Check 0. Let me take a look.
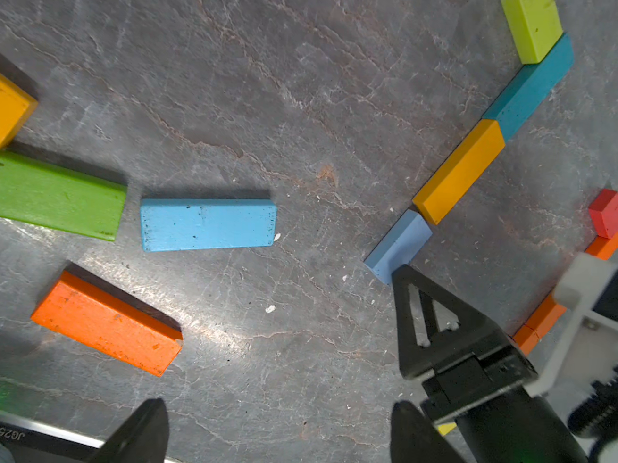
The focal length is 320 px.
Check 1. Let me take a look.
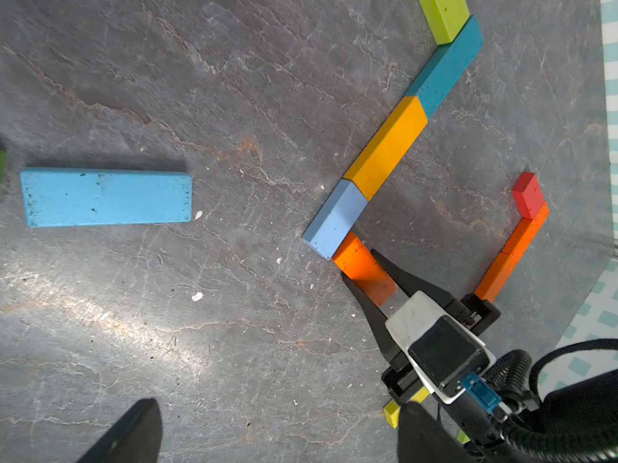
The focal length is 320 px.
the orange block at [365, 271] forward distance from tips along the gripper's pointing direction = 19 centimetres
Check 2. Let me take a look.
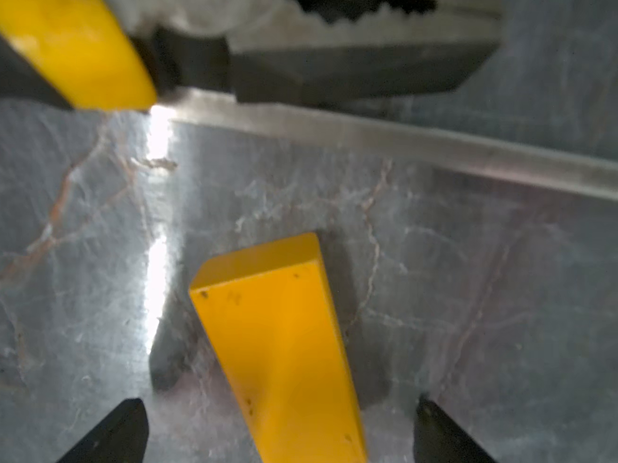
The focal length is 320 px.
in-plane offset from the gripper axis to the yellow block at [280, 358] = right 0 centimetres; up 3 centimetres
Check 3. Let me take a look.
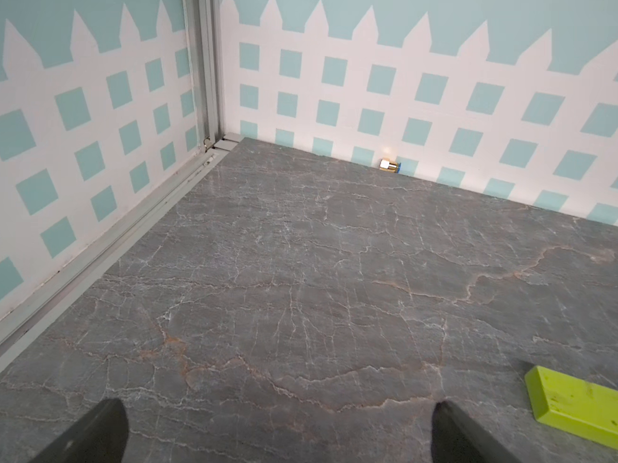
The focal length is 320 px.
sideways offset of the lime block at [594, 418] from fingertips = right 19 centimetres
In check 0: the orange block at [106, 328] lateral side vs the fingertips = left
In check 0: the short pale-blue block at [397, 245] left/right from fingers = right 10 centimetres
